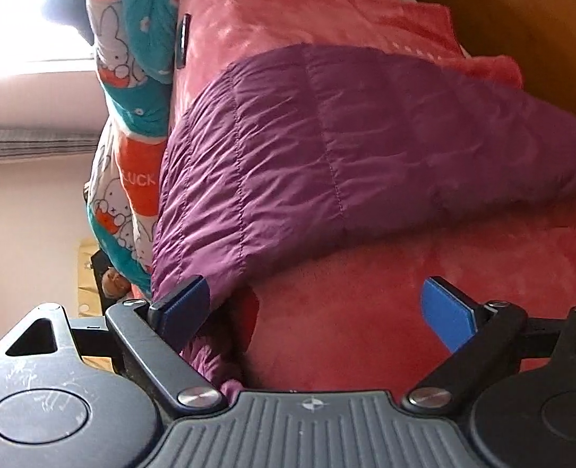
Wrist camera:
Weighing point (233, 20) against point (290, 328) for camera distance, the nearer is point (290, 328).
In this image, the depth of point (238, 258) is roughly seven inches.
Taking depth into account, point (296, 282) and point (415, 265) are two inches apart.
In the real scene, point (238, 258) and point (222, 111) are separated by four inches, point to point.
